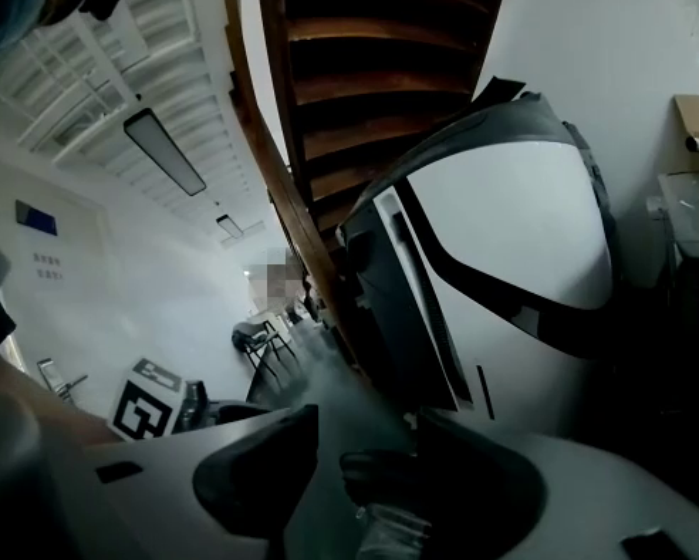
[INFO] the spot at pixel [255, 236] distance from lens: 4.16 meters
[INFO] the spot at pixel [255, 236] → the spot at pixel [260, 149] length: 3.24 meters
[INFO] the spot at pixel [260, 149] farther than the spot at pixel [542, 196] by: 0.97 meters
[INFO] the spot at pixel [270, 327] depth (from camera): 2.97 meters
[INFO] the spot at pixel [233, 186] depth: 2.75 meters
